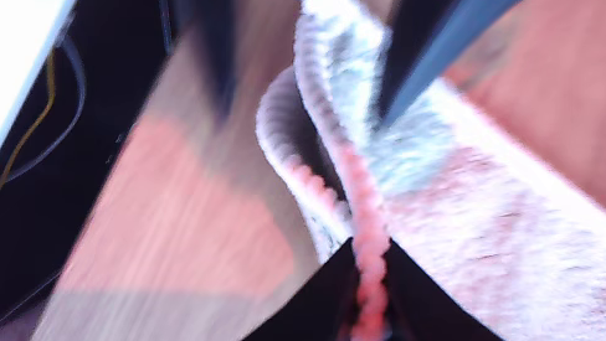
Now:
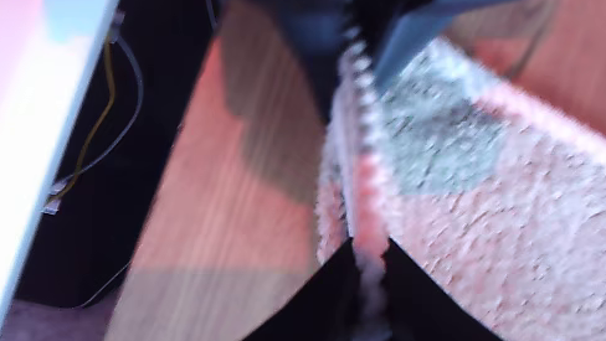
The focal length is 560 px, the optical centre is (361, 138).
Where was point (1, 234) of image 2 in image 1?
out of view
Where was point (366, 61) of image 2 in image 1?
moved
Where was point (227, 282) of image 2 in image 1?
[161, 310]
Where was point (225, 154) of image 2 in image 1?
[170, 174]
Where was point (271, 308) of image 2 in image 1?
[205, 340]
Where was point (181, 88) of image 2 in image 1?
[126, 101]
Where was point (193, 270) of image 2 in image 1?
[124, 296]
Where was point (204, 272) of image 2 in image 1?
[136, 298]
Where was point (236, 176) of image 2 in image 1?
[180, 198]
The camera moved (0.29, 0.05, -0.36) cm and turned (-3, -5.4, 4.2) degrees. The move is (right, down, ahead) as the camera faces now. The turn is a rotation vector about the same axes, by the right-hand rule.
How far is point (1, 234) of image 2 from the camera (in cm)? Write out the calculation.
Match in image 1: out of view, so can't triangulate
Estimated depth ≈ 17.5 cm
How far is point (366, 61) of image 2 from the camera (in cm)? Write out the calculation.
Match in image 1: it moved, so can't triangulate
Estimated depth ≈ 15.4 cm
